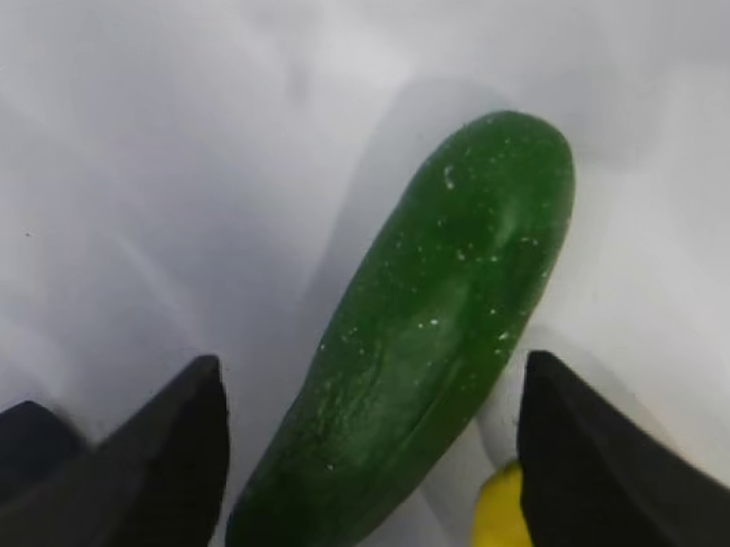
Input: Of the point at <281, 322> and the point at <491, 103>, which has the smaller depth? Tell me briefly.
Output: The point at <491, 103>, it seems.
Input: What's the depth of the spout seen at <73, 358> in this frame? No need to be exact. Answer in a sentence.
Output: No spout in view, so I can't say.
Input: If you measured from the camera, would the point at <563, 433> or the point at <50, 516> be closer? Answer in a sentence.
Output: The point at <50, 516> is closer to the camera.
Input: Is it more than 78 millimeters from the camera to the cucumber seen at <412, 353>? (yes/no)
Output: Yes.
